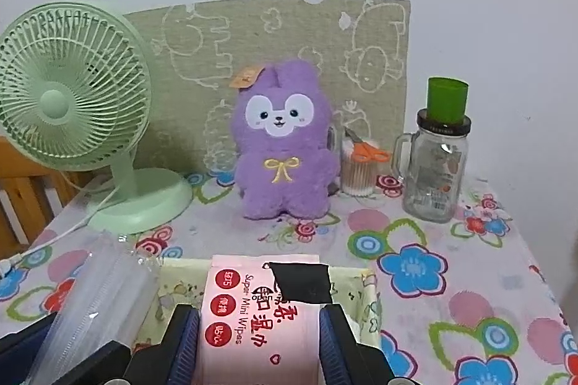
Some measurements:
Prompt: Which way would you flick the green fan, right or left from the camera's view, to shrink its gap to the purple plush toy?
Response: right

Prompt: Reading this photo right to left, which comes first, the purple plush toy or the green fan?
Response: the purple plush toy

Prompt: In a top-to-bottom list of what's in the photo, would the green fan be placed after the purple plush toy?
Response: no

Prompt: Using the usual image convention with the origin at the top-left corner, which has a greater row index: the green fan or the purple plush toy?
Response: the purple plush toy

